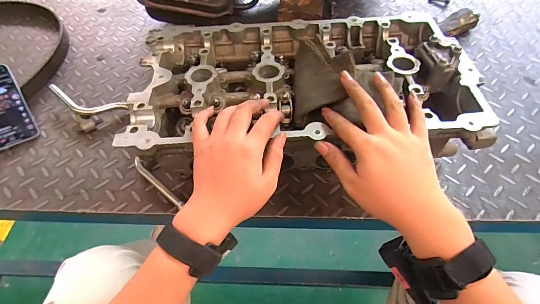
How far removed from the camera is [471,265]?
252 mm

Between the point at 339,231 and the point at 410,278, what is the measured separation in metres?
0.747

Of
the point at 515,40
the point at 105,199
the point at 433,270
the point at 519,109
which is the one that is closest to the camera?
the point at 433,270

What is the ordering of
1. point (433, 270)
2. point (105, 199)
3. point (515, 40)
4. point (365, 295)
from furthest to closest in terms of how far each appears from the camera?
point (365, 295) → point (515, 40) → point (105, 199) → point (433, 270)

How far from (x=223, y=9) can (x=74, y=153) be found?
0.397 m

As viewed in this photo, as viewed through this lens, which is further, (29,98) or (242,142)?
(29,98)

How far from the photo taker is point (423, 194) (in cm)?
27.6

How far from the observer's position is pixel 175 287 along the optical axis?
0.925 ft

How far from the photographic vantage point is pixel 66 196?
17.72 inches

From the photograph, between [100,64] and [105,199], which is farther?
[100,64]

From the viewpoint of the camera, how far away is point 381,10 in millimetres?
689

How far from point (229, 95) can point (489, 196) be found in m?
0.397

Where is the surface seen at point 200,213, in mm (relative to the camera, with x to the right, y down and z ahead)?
(-70, 62, 304)

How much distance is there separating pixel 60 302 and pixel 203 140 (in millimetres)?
221

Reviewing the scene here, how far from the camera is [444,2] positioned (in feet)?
2.218

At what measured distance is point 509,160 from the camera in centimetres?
46.9

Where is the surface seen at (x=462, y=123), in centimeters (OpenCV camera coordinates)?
(22.0, -3.3, 34.7)

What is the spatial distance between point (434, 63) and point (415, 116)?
0.373ft

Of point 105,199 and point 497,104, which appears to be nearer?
point 105,199

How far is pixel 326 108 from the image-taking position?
1.176ft

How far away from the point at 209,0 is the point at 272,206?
443 mm

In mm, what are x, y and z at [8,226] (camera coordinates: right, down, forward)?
(-927, 263, 1077)

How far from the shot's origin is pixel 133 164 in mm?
477
